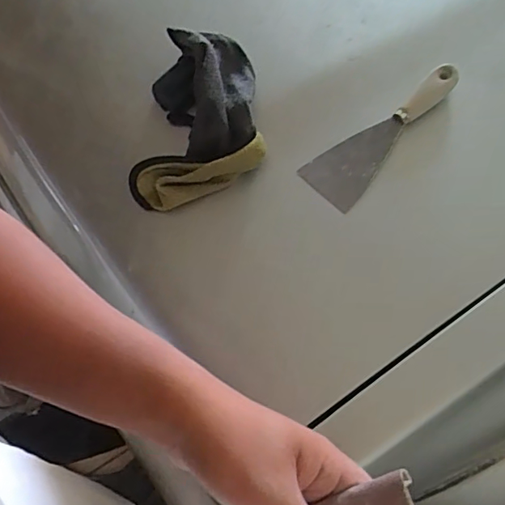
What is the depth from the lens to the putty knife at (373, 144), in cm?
54.5
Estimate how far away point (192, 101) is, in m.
0.52
